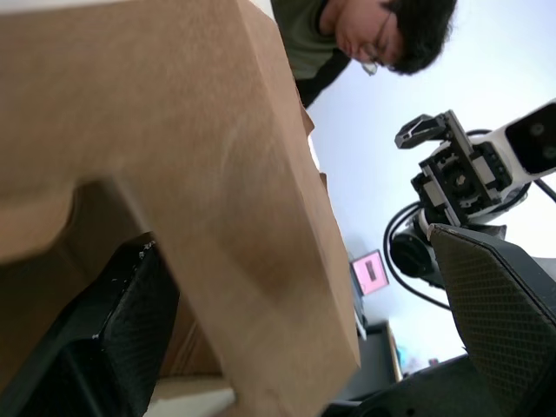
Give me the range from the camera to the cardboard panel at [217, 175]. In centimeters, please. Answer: 7.8 centimeters from the camera.
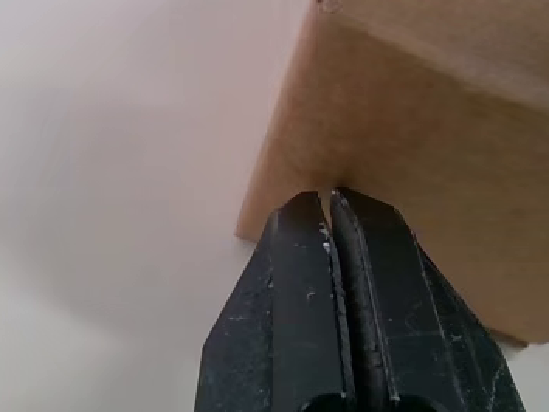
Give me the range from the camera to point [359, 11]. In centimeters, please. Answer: 7.0 centimeters from the camera.
